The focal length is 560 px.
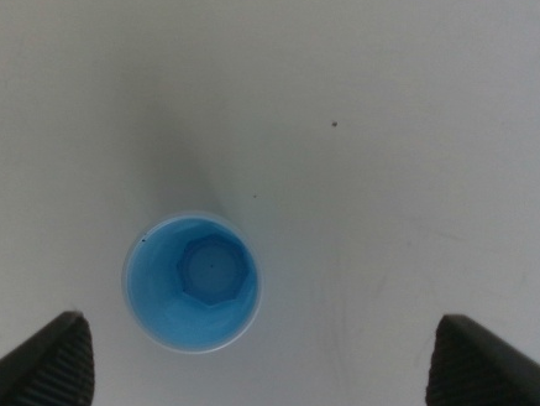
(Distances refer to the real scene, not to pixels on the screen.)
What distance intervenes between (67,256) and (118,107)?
0.102 meters

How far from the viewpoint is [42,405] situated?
0.293 feet

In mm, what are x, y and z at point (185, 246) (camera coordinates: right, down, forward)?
(-53, 28, 346)

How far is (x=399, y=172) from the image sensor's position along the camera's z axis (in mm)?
349

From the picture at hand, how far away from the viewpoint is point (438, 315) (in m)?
0.343

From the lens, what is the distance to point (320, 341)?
0.343 m

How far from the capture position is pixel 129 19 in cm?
35.9

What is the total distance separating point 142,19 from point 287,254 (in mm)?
178

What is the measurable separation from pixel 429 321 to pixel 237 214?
0.131 meters

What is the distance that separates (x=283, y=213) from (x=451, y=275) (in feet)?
0.348

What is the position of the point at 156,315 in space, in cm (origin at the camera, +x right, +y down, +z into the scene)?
(-6.1, 6.0, 29.7)

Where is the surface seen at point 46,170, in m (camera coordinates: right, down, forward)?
(-0.145, -0.021, 0.352)

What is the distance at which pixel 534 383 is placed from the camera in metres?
0.091

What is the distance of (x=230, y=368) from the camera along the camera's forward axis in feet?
1.125

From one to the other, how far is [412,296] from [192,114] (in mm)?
175

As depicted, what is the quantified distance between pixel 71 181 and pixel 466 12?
0.268m

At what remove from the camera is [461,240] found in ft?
1.134

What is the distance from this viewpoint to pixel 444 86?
35.2 cm
